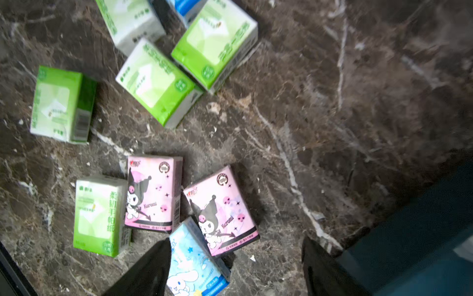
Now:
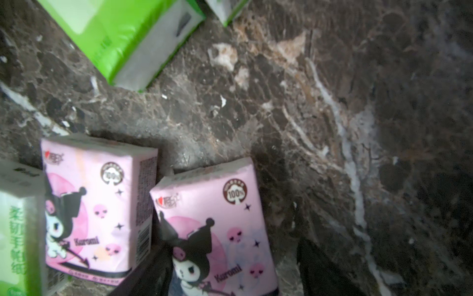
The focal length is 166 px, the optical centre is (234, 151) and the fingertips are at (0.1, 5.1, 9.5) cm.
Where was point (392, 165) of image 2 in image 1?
[303, 151]
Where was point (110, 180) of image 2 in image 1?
[163, 171]
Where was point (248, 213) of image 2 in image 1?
[230, 188]
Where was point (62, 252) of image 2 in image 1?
[136, 214]
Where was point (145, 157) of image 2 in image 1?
[178, 159]
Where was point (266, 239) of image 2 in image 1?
[242, 200]
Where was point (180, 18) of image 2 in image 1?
[193, 95]
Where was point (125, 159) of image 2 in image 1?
[170, 159]
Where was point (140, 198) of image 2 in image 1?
[176, 181]
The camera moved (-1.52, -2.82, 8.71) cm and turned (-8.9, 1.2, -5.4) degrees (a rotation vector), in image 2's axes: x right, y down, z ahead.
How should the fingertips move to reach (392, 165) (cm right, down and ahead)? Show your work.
Same point in image 1: (303, 151)
Lens distortion: small
Without the rotation = (303, 151) rotated by (8.9, -1.2, 5.4) degrees = (300, 132)
Disparity in x = 300 − 392 = -92 px
Pixels from centre = 300 − 234 = 66 px
Depth = (focal length × move right − pixels from centre × move ahead) / disparity = (166 × (-1.52) − 66 × 8.71) / (-92) = (-252.32 − 574.86) / (-92) = -827.18 / (-92) = 9.0 cm
Right of the camera = (x − centre x) × depth / focal length = (392 − 234) × 9.0 / 166 = 8.6 cm
Down from the camera = (y − centre y) × depth / focal length = (165 − 151) × 9.0 / 166 = 0.8 cm
Offset = (right, down, depth) − fingertips = (8.6, 0.8, 9.0) − (0.1, 5.1, 9.5) = (8.5, -4.3, -0.5) cm
If I closed now, would that point be between the fingertips? no
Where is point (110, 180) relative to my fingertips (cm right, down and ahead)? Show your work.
Same point in image 1: (163, 171)
Lens distortion: small
Without the rotation = (163, 171) rotated by (8.9, -1.2, 5.4) degrees = (159, 138)
Disparity in x = 159 − 110 = 49 px
Pixels from centre = 159 − 234 = -75 px
Depth = (focal length × move right − pixels from centre × move ahead) / disparity = (166 × (-1.52) − (-75) × 8.71) / 49 = (-252.32 − (-653.25)) / 49 = 400.93 / 49 = 8.2 cm
Right of the camera = (x − centre x) × depth / focal length = (110 − 234) × 8.2 / 166 = -6.1 cm
Down from the camera = (y − centre y) × depth / focal length = (180 − 151) × 8.2 / 166 = 1.4 cm
Offset = (right, down, depth) − fingertips = (-6.1, 1.4, 8.2) − (0.1, 5.1, 9.5) = (-6.2, -3.7, -1.3) cm
If I closed now, would that point be between the fingertips? no
